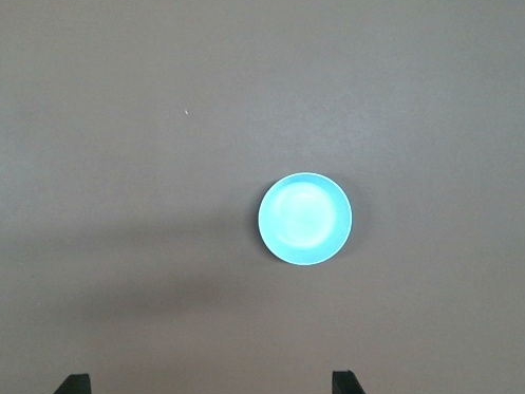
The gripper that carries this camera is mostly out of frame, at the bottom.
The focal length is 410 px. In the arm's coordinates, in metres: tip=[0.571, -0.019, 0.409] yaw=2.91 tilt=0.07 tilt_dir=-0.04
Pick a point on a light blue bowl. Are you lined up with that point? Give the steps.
Light blue bowl: at (305, 210)
Going straight down, the gripper lands at: (248, 235)
Error right in the picture ≈ 0.078 m
Error up in the picture ≈ 0.035 m
Picture right, in the arm's axes = (cos(yaw), sin(yaw)) = (cos(2.91), sin(2.91)) = (-0.973, 0.230)
Picture up, in the arm's axes = (-sin(yaw), cos(yaw)) = (-0.230, -0.973)
Move = error right × picture right + error up × picture up = 0.078 × (-0.973, 0.230) + 0.035 × (-0.230, -0.973) = (-0.084, -0.016) m
Target = tip + move = (0.571, -0.019) + (-0.084, -0.016) = (0.487, -0.035) m
Distance to move = √((-0.084)² + (-0.016)²) = 0.086 m
Lined up (within 0.02 m)? 0.086 ≥ 0.02, so no
